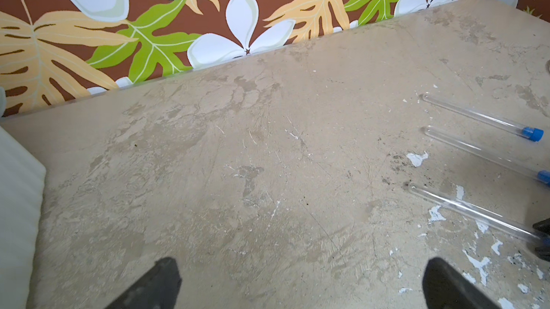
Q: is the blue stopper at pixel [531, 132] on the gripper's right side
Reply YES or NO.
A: YES
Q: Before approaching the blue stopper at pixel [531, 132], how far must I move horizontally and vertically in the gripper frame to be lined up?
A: 32.3 cm right, 7.4 cm down
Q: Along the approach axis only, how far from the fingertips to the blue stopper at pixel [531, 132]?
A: 25.1 cm
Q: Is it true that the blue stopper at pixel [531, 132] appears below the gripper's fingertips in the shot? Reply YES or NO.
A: NO
